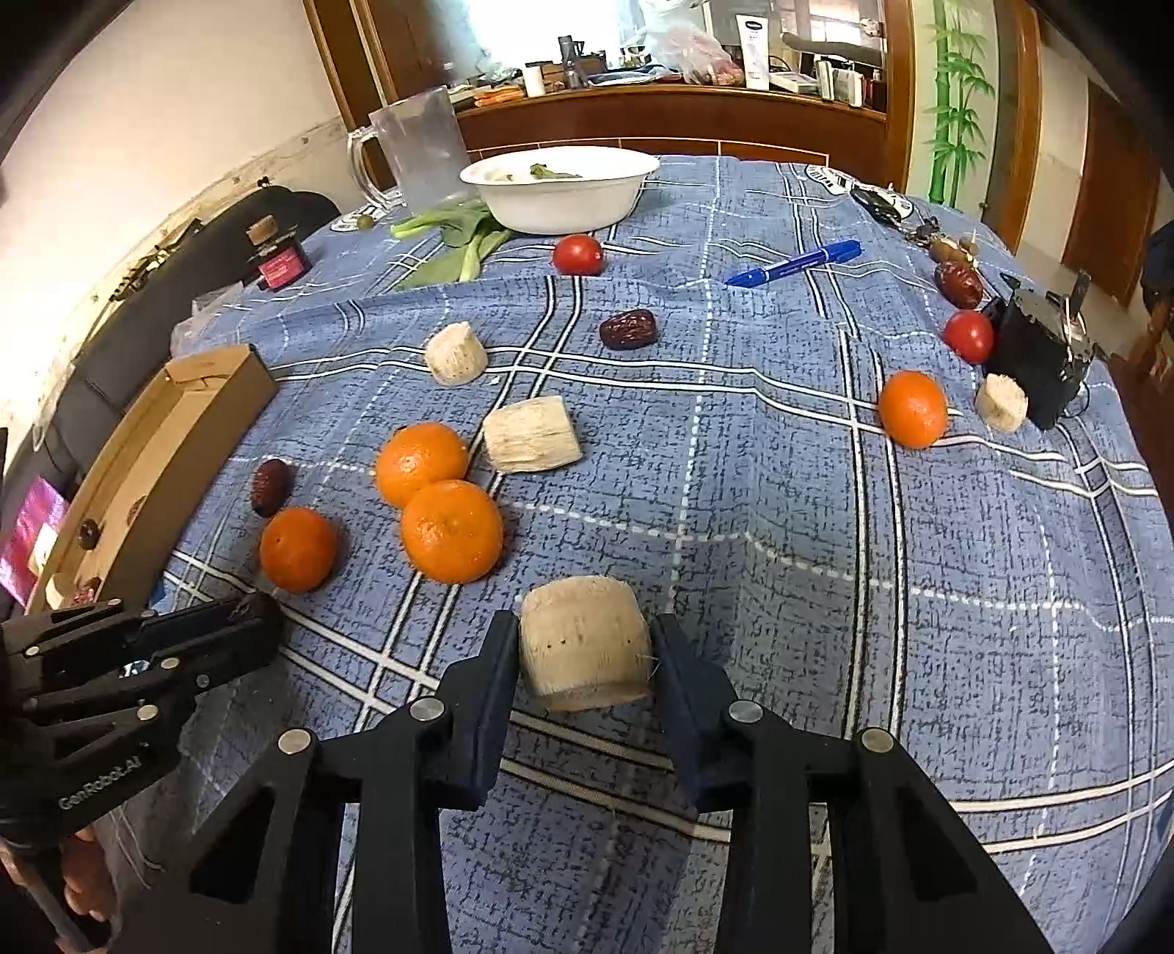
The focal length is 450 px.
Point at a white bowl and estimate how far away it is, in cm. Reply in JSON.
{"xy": [540, 207], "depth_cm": 26.2}
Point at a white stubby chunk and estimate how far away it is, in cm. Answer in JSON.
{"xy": [585, 630], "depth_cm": 10.2}
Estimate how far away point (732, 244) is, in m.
0.253
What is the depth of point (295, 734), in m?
0.061
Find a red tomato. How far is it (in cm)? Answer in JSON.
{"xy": [577, 253], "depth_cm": 23.8}
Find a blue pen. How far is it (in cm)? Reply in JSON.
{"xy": [841, 249], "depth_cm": 23.5}
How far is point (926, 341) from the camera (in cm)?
17.6
